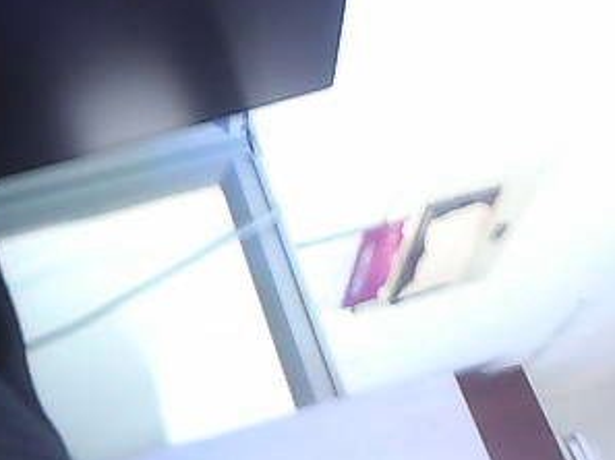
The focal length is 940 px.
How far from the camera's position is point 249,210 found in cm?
86.4

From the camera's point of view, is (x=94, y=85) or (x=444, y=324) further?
(x=444, y=324)

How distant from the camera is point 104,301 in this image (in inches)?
32.44

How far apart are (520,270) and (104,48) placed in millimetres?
933

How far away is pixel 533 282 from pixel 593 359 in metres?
0.48

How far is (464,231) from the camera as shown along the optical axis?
4.086 feet

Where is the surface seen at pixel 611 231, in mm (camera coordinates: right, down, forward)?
(430, 1, 1386)

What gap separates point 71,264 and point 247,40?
0.31m

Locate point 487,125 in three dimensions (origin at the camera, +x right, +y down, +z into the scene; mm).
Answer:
(196, -115, 1052)

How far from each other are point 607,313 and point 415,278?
509mm

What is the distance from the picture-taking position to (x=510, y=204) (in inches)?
48.09

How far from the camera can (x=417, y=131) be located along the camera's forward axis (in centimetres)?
101.5

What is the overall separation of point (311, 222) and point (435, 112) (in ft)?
0.67

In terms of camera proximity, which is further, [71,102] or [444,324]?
[444,324]

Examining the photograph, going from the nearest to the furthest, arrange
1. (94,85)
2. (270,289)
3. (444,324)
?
(94,85) → (270,289) → (444,324)

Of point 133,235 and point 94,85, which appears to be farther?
point 133,235

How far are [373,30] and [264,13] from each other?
0.24 metres

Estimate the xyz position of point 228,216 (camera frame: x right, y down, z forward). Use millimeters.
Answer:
(-74, -13, 883)

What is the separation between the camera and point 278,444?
0.69 metres

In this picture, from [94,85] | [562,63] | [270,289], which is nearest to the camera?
[94,85]

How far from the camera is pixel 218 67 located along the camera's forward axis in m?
0.66

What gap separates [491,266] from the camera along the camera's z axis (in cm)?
136.6

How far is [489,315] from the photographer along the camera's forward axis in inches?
59.37
